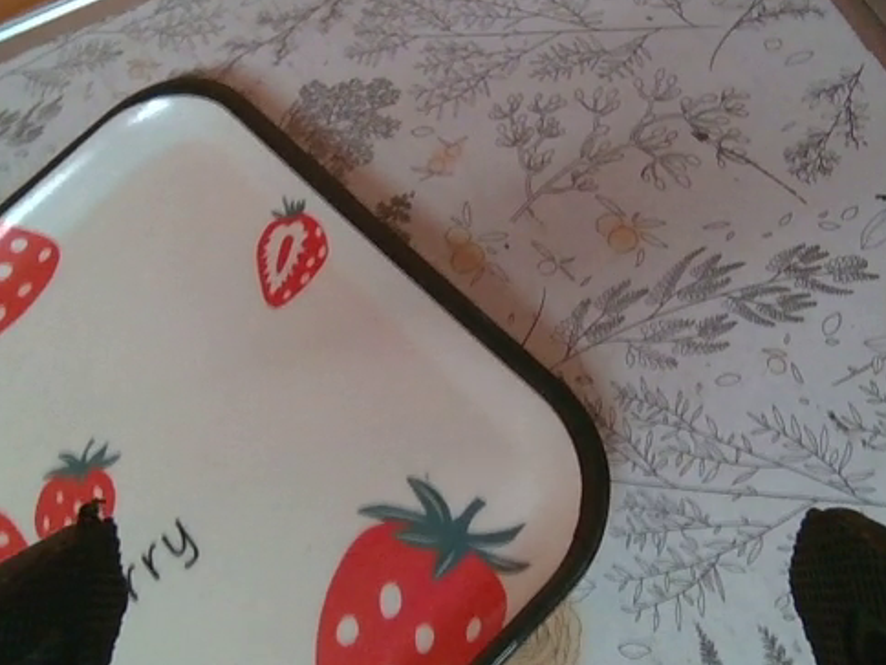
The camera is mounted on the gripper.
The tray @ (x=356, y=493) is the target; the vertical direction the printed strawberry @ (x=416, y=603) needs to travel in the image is up.
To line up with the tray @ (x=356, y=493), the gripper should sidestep left.
